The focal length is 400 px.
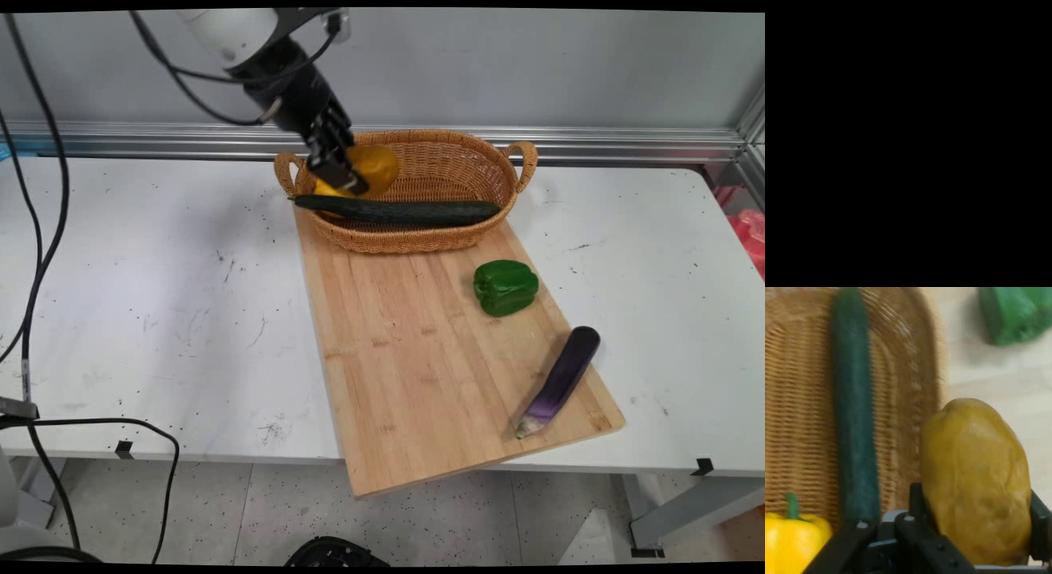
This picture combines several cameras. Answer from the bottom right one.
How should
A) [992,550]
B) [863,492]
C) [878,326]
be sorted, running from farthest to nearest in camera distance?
1. [878,326]
2. [863,492]
3. [992,550]

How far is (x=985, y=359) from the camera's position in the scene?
403 millimetres

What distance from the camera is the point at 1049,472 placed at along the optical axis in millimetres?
370

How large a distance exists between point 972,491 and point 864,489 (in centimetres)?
19.5

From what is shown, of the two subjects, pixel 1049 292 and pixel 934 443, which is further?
pixel 1049 292

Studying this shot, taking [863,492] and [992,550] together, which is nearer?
[992,550]

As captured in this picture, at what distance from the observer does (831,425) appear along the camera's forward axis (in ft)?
1.27

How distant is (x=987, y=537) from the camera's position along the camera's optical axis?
141mm

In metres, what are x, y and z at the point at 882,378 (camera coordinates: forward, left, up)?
(0.394, 0.026, 0.052)

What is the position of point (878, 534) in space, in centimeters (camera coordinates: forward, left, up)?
(13.7, 1.0, -3.6)

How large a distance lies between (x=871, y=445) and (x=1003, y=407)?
0.14 meters

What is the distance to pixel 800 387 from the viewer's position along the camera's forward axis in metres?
0.40

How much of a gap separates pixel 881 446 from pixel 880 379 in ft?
0.22

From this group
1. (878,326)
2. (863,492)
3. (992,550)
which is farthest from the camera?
(878,326)

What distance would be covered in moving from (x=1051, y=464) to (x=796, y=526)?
23.2cm

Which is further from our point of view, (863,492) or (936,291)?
(936,291)

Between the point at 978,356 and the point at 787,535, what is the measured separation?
24.5 cm

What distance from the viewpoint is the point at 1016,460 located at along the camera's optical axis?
15.5cm

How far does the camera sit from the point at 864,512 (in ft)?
1.06

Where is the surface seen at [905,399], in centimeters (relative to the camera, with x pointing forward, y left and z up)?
(38.0, 0.3, 2.9)

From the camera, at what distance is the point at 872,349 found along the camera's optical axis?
0.40m

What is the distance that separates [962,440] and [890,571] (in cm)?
5.4

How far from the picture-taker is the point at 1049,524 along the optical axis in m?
0.13
